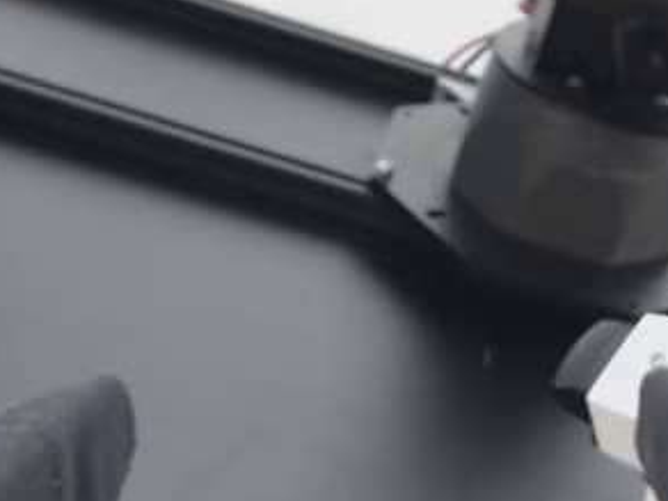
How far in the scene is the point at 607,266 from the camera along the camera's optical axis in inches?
27.24

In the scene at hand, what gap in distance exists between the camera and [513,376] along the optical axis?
2.089 ft

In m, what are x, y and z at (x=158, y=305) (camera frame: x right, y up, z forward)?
(-0.074, -0.023, 0.622)

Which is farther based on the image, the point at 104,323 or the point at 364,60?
the point at 364,60

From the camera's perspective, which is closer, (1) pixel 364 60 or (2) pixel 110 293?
(2) pixel 110 293

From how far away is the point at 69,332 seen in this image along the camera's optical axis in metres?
0.592

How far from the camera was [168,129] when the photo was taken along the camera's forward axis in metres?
0.723

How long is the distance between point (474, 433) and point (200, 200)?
18.9 centimetres

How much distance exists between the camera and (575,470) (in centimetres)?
58.9

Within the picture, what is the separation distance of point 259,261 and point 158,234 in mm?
47

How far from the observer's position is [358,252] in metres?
0.694

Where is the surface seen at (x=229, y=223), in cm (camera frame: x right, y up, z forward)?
(-4.9, 1.3, 69.1)

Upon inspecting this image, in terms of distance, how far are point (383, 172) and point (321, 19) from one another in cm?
23.2

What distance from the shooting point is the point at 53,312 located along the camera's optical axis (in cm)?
60.2

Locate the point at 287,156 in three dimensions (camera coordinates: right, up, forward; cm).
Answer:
(-2.3, 4.6, 72.7)

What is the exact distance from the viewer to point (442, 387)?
61.8 cm

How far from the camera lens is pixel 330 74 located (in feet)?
2.800

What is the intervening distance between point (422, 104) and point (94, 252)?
0.274 meters

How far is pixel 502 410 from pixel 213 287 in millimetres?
137

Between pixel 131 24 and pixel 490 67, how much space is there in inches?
9.75
